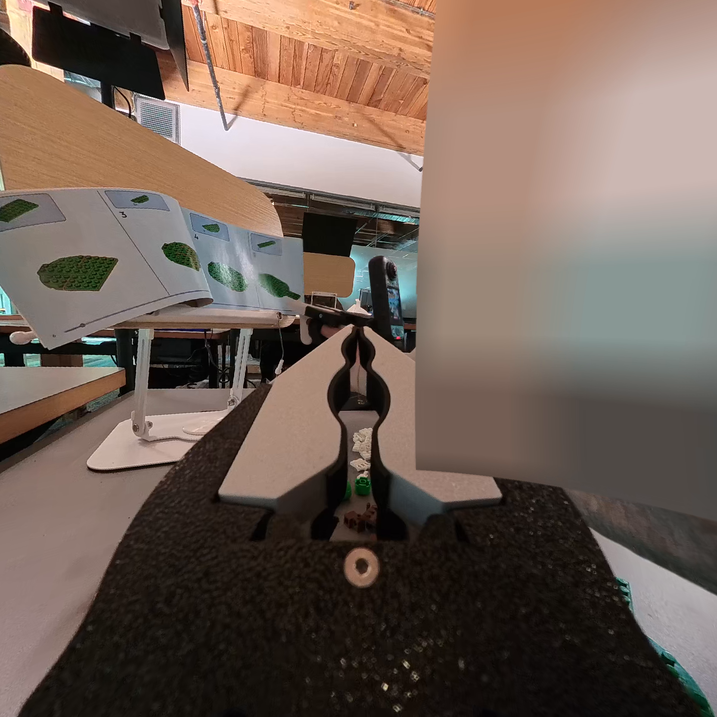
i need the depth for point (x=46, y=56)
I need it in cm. about 47.8cm
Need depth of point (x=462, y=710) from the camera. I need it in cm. about 3.7cm
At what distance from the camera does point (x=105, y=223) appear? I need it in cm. about 28.7cm
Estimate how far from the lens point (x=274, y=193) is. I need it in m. about 3.724m
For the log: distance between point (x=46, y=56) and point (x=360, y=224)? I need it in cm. about 401.2cm
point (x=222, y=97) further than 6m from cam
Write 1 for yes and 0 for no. 0
